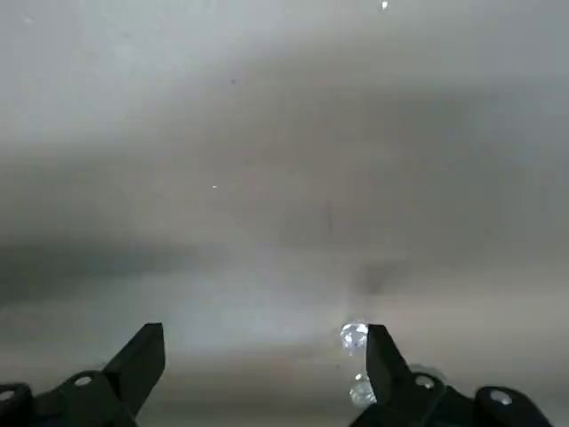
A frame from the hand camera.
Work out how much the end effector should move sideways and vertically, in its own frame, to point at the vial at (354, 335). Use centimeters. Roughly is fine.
right 7 / down 9
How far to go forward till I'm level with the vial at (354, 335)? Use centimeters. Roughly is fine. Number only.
19
